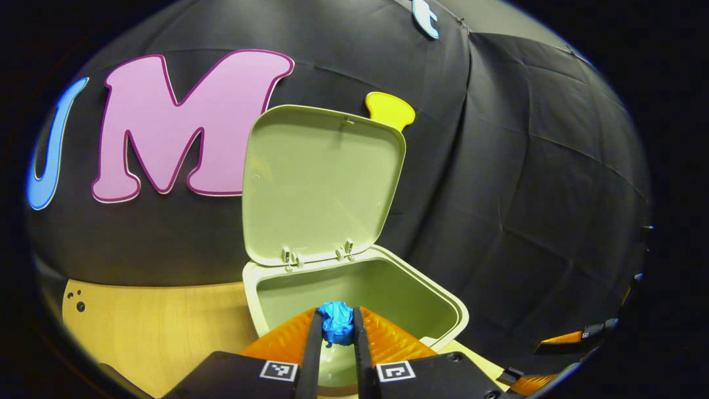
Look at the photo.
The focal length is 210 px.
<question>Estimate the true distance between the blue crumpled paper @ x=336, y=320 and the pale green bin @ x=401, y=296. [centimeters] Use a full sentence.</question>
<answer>The Euclidean distance from the blue crumpled paper @ x=336, y=320 to the pale green bin @ x=401, y=296 measures 17.5 cm.</answer>
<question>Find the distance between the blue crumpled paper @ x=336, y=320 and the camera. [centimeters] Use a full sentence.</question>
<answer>From the lens, the blue crumpled paper @ x=336, y=320 is about 11.3 cm away.</answer>
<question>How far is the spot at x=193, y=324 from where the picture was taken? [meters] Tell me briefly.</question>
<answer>The spot at x=193, y=324 is at a depth of 0.288 m.</answer>
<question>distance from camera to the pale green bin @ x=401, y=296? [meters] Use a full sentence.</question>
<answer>Measured from the camera, the pale green bin @ x=401, y=296 is 0.256 m away.</answer>
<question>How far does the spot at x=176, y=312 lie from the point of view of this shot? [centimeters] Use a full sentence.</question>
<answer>The spot at x=176, y=312 appears at a camera distance of 29.7 cm.</answer>
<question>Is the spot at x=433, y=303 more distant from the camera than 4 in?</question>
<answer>yes</answer>
